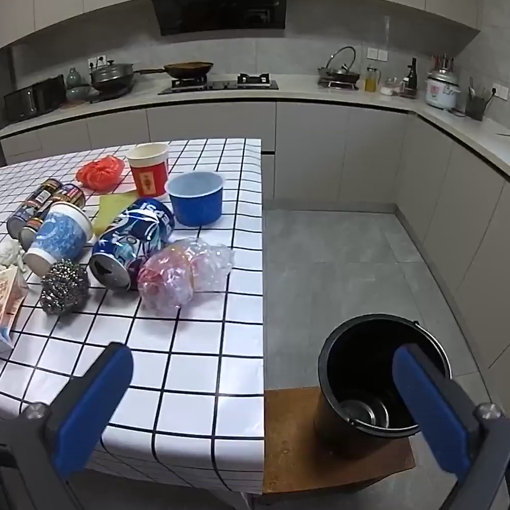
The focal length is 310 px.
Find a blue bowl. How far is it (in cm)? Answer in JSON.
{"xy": [194, 198], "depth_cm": 37.9}
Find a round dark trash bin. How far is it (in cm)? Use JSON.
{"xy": [363, 412], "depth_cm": 62.6}
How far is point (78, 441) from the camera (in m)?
0.060
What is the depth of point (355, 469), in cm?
51.9
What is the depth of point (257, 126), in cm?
169.4
